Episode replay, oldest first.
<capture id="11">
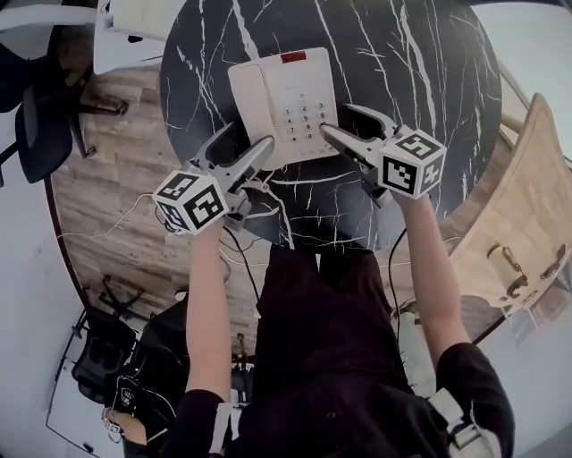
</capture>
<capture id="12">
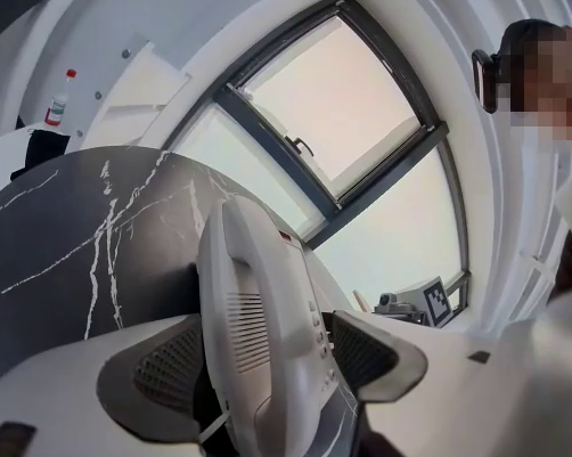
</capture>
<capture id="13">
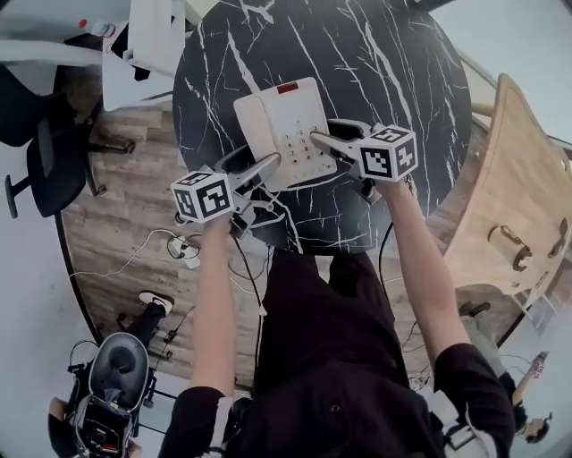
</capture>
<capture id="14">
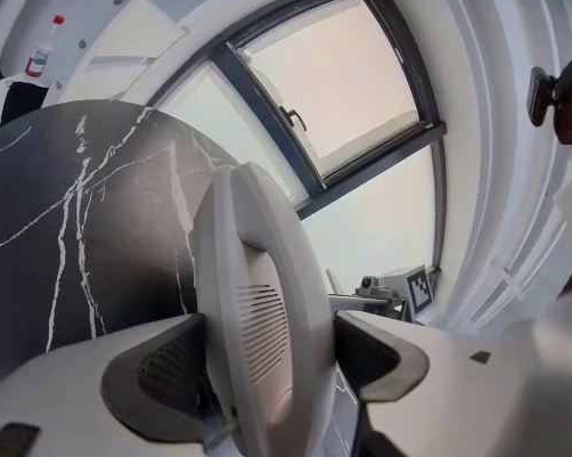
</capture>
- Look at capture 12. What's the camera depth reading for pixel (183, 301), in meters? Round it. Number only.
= 0.13
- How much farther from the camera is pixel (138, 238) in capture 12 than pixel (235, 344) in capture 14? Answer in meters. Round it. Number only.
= 0.04
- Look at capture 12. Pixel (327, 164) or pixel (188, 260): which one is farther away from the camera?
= pixel (327, 164)
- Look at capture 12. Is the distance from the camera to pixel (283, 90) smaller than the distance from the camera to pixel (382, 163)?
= yes
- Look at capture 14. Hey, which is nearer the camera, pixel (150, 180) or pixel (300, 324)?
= pixel (300, 324)
